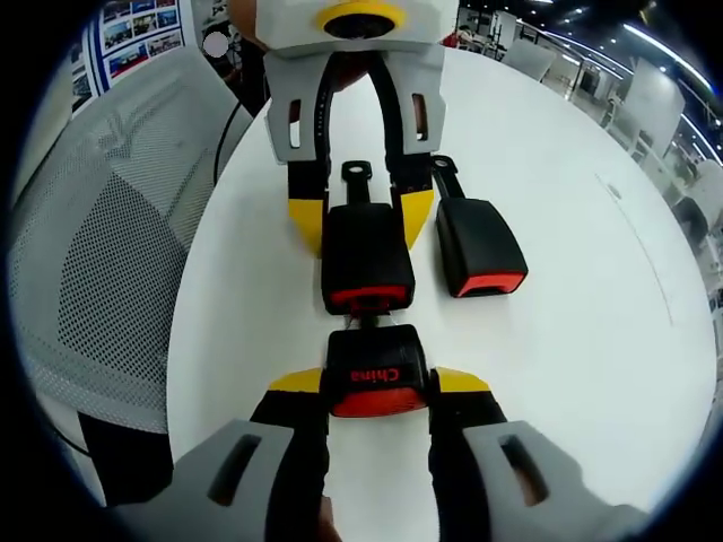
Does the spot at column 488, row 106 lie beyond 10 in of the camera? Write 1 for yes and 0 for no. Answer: 1
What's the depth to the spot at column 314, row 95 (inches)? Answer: 4 in
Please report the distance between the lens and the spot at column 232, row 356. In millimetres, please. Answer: 129 mm
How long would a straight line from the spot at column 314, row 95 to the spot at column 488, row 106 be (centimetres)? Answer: 44 cm
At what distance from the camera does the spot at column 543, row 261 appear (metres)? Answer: 0.17 m
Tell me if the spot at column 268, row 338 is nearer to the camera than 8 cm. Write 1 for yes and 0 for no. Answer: 0
